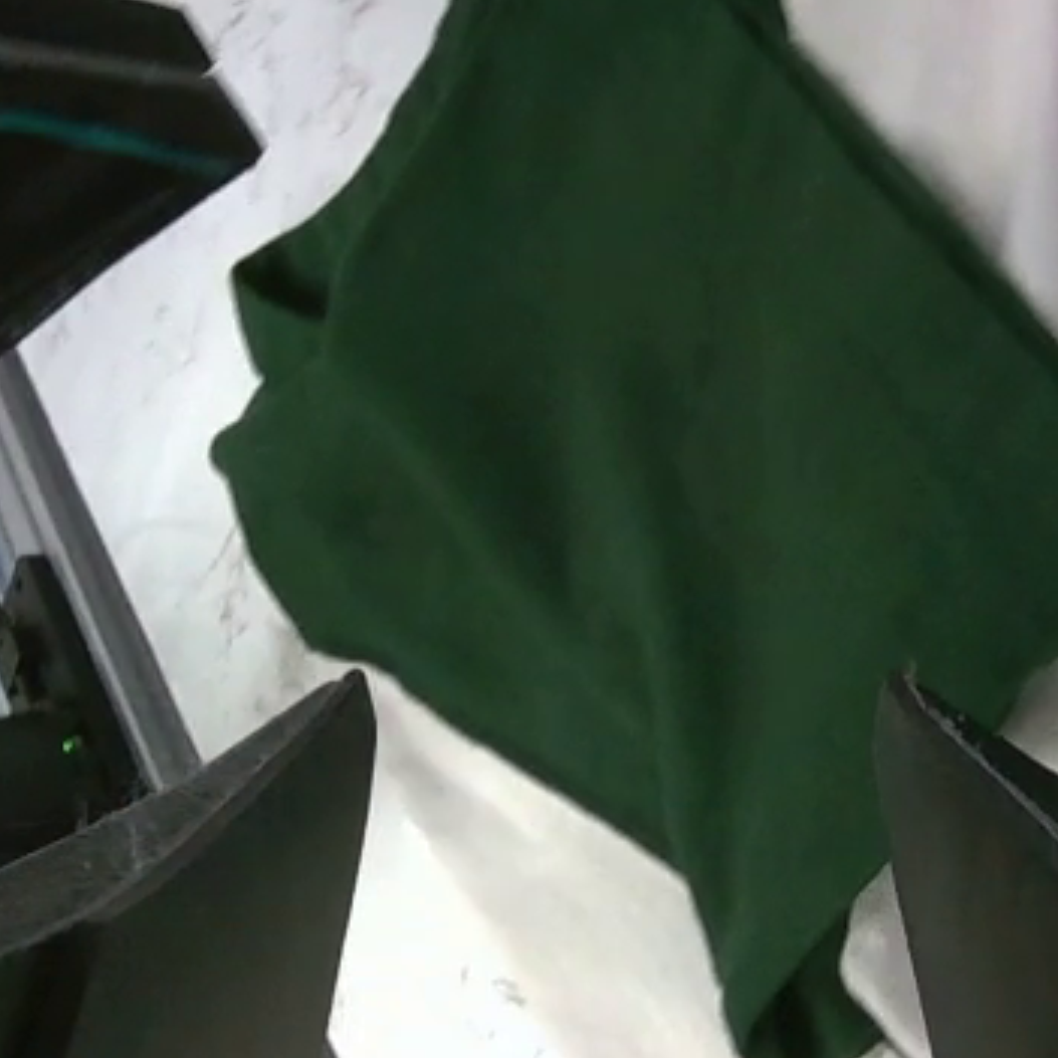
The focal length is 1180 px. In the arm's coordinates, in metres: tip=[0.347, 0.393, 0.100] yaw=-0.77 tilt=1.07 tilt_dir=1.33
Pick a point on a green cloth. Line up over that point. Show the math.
Green cloth: pixel (664, 438)
Spot straight below the gripper: (870, 669)
Gap right in the picture ≈ -0.052 m
Gap up in the picture ≈ 0.042 m
Picture right, in the arm's axes = (cos(yaw), sin(yaw)) = (cos(-0.77), sin(-0.77)) = (0.718, -0.696)
Picture up, in the arm's axes = (-sin(yaw), cos(yaw)) = (0.696, 0.718)
Move = gap right × picture right + gap up × picture up = -0.052 × (0.718, -0.696) + 0.042 × (0.696, 0.718) = (-0.008, 0.066) m
Goal = tip + move = (0.347, 0.393) + (-0.008, 0.066) = (0.339, 0.459) m
Length of the move = √((-0.008)² + 0.066²) = 0.066 m
Lined up before the move (within 0.02 m)? 0.066 ≥ 0.02, so no
